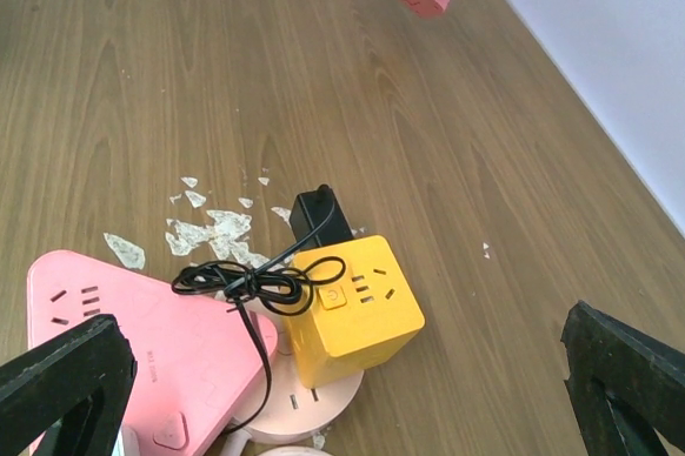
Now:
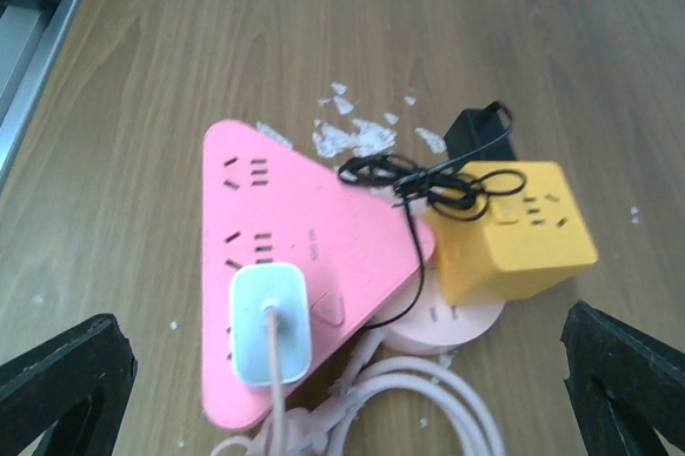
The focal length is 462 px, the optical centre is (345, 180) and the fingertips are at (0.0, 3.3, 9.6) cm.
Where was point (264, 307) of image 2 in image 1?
out of view
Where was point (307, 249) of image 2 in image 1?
[147, 372]
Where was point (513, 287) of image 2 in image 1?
[359, 361]
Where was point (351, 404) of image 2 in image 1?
out of view
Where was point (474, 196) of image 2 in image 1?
[299, 291]
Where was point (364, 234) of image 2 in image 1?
[206, 343]
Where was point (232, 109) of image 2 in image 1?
[76, 225]
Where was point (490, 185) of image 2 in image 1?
[314, 275]
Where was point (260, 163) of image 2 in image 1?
[91, 291]
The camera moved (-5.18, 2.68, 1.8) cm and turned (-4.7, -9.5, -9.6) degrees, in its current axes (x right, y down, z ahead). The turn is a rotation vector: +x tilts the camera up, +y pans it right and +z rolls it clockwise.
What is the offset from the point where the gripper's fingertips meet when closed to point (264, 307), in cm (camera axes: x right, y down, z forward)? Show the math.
Match in image 1: out of view, so can't triangulate
Depth ≈ 16.5 cm
Right of the camera = (x − centre x) × depth / focal length = (264 − 345) × 16.5 / 462 = -2.9 cm
Down from the camera = (y − centre y) × depth / focal length = (307 − 180) × 16.5 / 462 = 4.5 cm
Offset = (right, down, depth) − fingertips = (-2.9, 4.5, 16.5) − (0.0, 3.3, 9.6) = (-2.9, 1.2, 6.9) cm
If I closed now, would that point be between the fingertips? no
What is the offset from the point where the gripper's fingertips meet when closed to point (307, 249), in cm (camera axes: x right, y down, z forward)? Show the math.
Match in image 1: (147, 372)
Lens distortion: small
Corrected for the turn = (147, 372) rotated by (4.7, 9.5, 9.6) degrees = (213, 293)
Shift in x = 213 − 307 = -94 px
Pixels from centre = 213 − 345 = -132 px
Depth = (focal length × move right − pixels from centre × move ahead) / shift = (462 × (-5.18) − (-132) × 1.8) / (-94) = (-2393.16 − (-237.6)) / (-94) = -2155.56 / (-94) = 22.9 cm
Right of the camera = (x − centre x) × depth / focal length = (307 − 345) × 22.9 / 462 = -1.9 cm
Down from the camera = (y − centre y) × depth / focal length = (249 − 180) × 22.9 / 462 = 3.4 cm
Offset = (right, down, depth) − fingertips = (-1.9, 3.4, 22.9) − (0.0, 3.3, 9.6) = (-1.9, 0.1, 13.3) cm
If I closed now, would that point be between the fingertips? no
